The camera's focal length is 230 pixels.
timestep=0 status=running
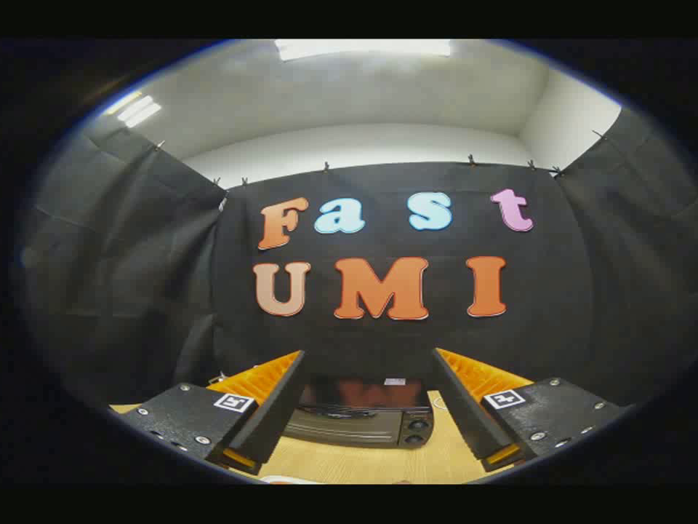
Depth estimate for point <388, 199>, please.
around 83.1 centimeters
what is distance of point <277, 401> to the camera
around 8.3 centimeters
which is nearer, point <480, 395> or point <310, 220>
point <480, 395>
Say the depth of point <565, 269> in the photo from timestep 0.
around 59.2 centimeters
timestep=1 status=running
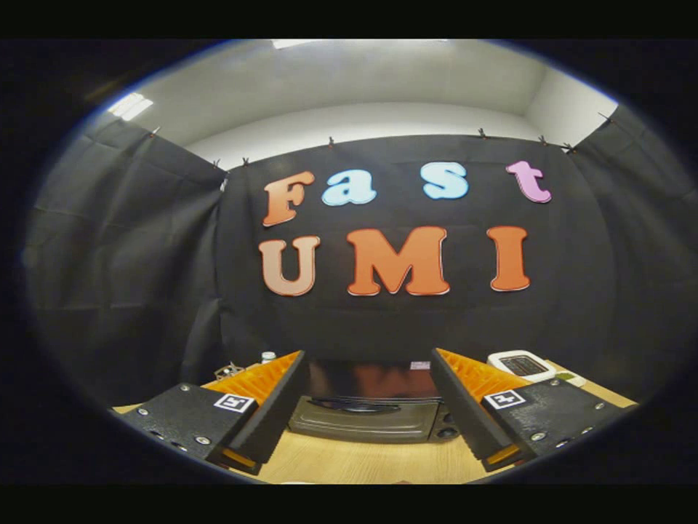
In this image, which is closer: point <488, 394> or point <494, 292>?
point <488, 394>
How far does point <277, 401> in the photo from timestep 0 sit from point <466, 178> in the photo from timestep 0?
around 96.0 centimeters
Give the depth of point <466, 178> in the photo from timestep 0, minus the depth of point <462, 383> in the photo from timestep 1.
69.1 centimeters
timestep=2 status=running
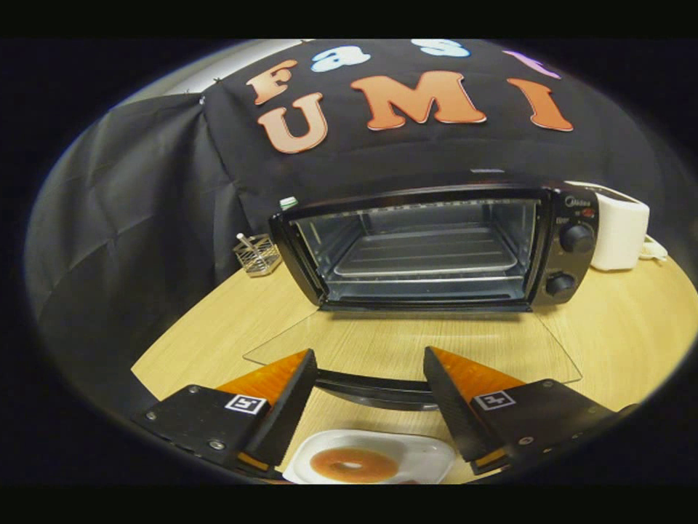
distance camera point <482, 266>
around 25.5 centimeters
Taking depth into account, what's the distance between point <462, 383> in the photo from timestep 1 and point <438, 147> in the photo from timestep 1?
around 86.9 centimeters
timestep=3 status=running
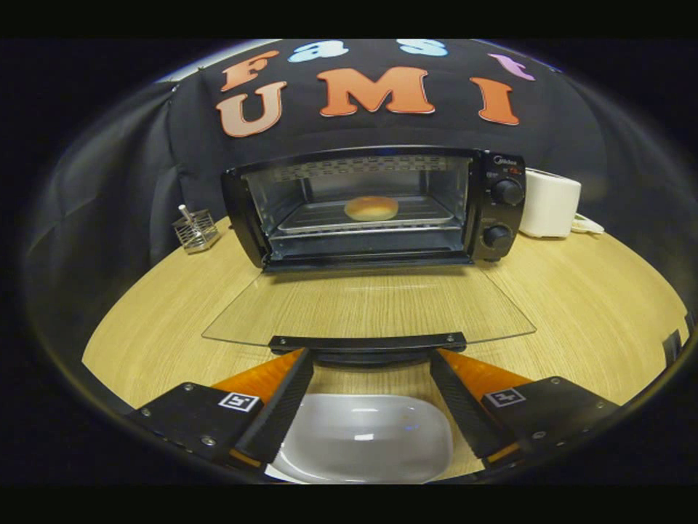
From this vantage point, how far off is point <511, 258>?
around 30.6 centimeters
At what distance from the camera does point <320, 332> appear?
around 24.3 centimeters
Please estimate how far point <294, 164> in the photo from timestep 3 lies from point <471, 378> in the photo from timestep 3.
around 29.1 centimeters
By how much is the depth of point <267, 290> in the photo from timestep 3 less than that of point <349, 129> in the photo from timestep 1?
109.4 centimeters
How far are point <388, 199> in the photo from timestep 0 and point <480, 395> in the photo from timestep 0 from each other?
around 83.2 centimeters
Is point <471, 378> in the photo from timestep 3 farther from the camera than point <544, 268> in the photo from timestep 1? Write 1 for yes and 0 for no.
0
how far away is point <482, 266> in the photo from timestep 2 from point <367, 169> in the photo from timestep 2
around 52.3 centimeters
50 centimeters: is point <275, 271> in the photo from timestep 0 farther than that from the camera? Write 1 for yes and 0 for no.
1
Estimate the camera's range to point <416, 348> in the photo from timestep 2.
around 25.7 centimeters
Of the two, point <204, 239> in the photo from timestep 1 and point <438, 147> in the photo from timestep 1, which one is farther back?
point <204, 239> in the photo from timestep 1
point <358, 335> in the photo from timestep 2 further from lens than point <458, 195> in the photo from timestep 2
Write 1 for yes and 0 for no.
1
